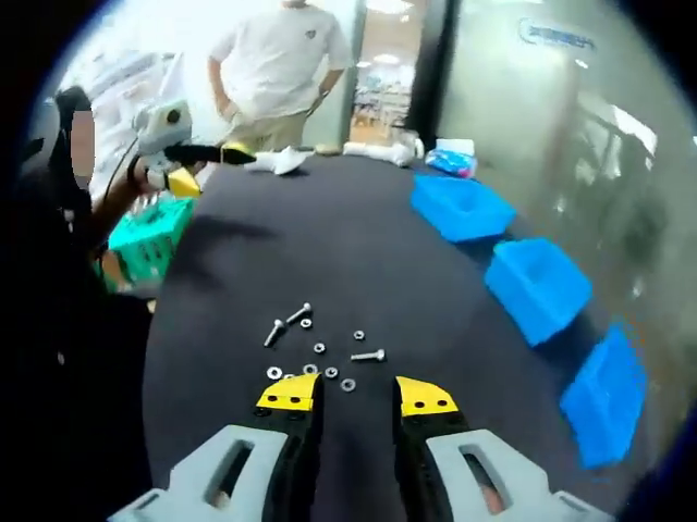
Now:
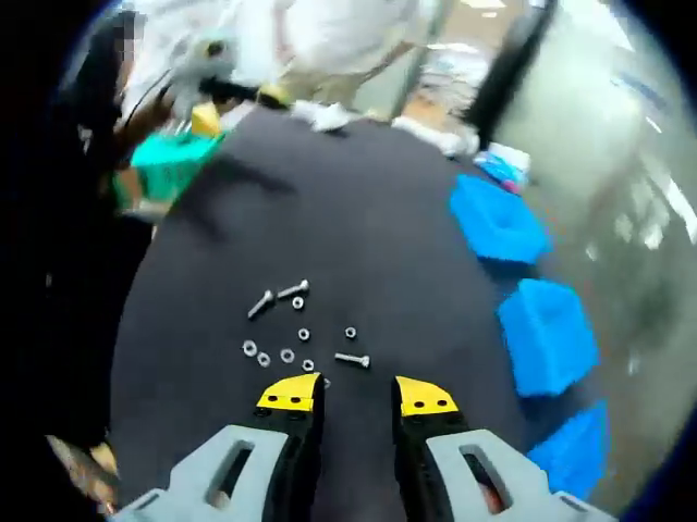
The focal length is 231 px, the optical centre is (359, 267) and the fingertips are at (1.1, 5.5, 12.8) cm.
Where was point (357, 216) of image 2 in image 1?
[335, 239]
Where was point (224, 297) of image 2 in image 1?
[237, 335]
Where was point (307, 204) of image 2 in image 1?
[289, 240]
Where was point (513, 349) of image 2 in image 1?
[511, 309]
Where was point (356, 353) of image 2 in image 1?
[369, 350]
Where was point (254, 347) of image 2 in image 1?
[278, 371]
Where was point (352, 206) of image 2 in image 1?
[328, 231]
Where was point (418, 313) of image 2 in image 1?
[414, 305]
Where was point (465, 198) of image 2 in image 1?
[425, 194]
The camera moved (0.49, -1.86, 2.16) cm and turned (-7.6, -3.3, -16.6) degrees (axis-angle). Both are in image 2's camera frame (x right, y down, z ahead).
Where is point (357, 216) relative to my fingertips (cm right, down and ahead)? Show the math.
Same point in image 1: (335, 239)
Lens distortion: small
With the camera's turn undone = (335, 239) rotated by (7.6, 3.3, 16.6) degrees = (361, 204)
Parallax in y = 204 - 216 = -12 px
Pixels from centre = 204 - 267 = -63 px
Depth = (focal length * move down - pixels from centre * move ahead) / parallax = (231 * (-1.86) - (-63) * 2.16) / (-12) = (-429.66 - (-136.08)) / (-12) = -293.58 / (-12) = 24.5 cm
Right of the camera = (x - centre x) * depth / focal length = (357 - 359) * 24.5 / 231 = -0.2 cm
Down from the camera = (y - centre y) * depth / focal length = (216 - 267) * 24.5 / 231 = -5.4 cm
Offset = (right, down, depth) - fingertips = (-0.2, -5.4, 24.5) - (1.1, 5.5, 12.8) = (-1.3, -10.9, 11.7) cm
Between the fingers? no
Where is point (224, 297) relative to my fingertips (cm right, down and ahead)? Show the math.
Same point in image 1: (237, 335)
Lens distortion: significant, but it mostly cancels in the depth
With the camera's turn undone = (237, 335) rotated by (7.6, 3.3, 16.6) degrees = (246, 268)
Parallax in y = 268 - 297 = -29 px
Pixels from centre = 268 - 267 = 1 px
Depth = (focal length * move down - pixels from centre * move ahead) / parallax = (231 * (-1.86) - 1 * 2.16) / (-29) = (-429.66 - 2.16) / (-29) = -431.82 / (-29) = 14.9 cm
Right of the camera ≈ -10.0 cm
Down from the camera ≈ 2.2 cm
Offset = (right, down, depth) - fingertips = (-10.0, 2.2, 14.9) - (1.1, 5.5, 12.8) = (-11.1, -3.3, 2.1) cm
Between the fingers? no
